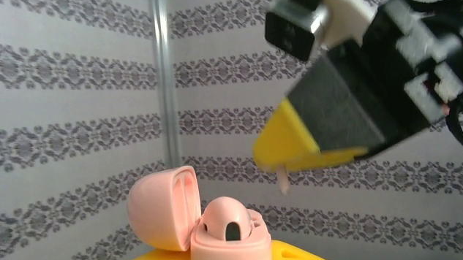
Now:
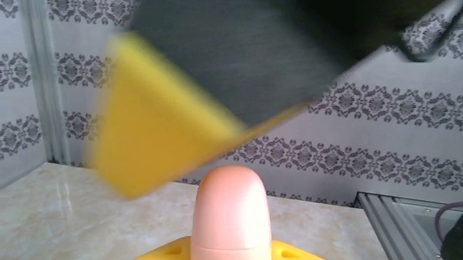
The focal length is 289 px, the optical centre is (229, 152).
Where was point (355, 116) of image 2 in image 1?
[446, 191]
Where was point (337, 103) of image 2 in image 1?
[423, 180]
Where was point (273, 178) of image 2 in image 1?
[368, 253]
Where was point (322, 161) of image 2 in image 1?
[419, 237]
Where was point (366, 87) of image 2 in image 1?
[451, 164]
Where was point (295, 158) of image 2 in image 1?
[389, 233]
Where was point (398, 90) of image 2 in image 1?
out of view
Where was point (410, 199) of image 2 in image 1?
out of view
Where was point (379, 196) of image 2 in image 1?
out of view
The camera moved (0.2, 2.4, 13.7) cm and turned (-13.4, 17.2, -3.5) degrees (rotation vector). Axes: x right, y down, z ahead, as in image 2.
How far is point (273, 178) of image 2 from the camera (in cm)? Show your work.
In image 1: (368, 253)
Lens distortion: small
Without the rotation = (368, 253) rotated by (13.4, -17.2, 3.5) degrees = (264, 181)
Parallax in x = 264 − 273 = -9 px, too small to triangulate
Estimated depth ≈ 66.6 cm
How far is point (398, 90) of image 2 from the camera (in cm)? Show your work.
In image 1: out of view, so can't triangulate
Estimated depth ≈ 55.4 cm
